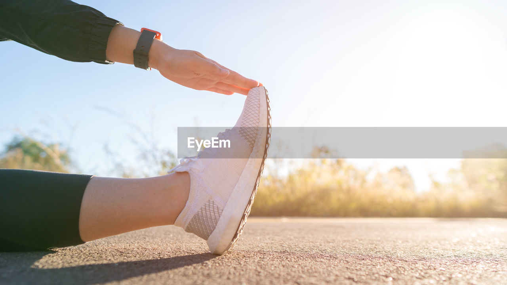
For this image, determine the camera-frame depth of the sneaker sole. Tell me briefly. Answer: 591 mm, roughly.
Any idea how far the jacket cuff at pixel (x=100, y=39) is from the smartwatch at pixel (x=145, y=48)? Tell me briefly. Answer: The distance is about 66 mm.
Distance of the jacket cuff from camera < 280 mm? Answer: no
